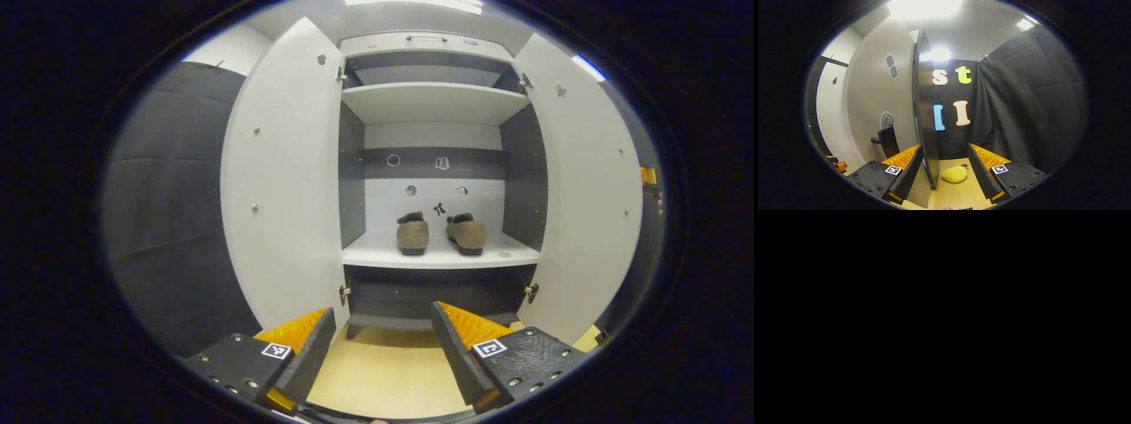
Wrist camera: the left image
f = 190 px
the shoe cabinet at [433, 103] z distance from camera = 0.45 m
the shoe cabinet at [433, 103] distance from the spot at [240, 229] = 0.57 m
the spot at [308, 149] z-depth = 0.28 m
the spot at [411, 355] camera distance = 0.41 m
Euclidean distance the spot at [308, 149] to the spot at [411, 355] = 0.66 m
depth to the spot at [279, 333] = 0.09 m
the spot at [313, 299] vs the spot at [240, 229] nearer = the spot at [240, 229]
